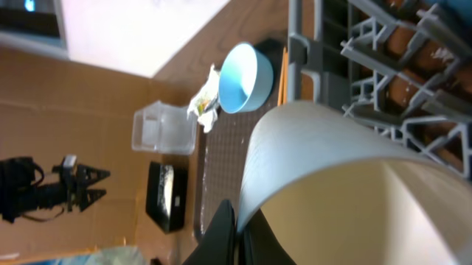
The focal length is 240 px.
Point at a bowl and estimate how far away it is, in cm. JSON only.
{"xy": [246, 73], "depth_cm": 45.0}
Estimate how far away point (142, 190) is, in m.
1.09
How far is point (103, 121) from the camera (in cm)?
108.1
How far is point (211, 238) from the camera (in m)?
0.06
